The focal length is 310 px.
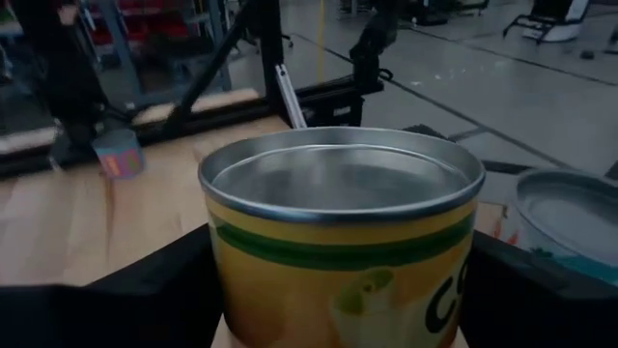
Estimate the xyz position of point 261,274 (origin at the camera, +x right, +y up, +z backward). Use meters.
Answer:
(-0.011, -0.021, -0.067)

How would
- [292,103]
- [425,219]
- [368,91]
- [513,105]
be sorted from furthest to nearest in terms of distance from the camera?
[513,105] → [368,91] → [292,103] → [425,219]

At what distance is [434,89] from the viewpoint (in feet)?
9.75

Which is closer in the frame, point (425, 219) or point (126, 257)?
point (425, 219)

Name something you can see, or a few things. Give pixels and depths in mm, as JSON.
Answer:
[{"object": "held can", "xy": [343, 243], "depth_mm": 60}]

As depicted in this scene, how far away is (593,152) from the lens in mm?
2073

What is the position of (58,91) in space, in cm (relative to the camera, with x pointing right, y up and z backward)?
(-39.1, 13.3, -47.9)

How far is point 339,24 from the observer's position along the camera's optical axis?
4.88 metres

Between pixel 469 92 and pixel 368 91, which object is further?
pixel 469 92

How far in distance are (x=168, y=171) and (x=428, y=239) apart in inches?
21.18

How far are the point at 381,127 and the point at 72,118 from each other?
212.8 cm

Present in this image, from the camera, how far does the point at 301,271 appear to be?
0.206 feet

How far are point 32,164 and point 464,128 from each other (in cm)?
248.4

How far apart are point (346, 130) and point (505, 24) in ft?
19.45

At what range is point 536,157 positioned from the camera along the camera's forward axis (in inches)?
80.10

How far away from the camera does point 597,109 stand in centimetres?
256.3

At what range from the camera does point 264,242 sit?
2.49 inches

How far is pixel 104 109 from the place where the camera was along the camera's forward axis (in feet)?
1.85
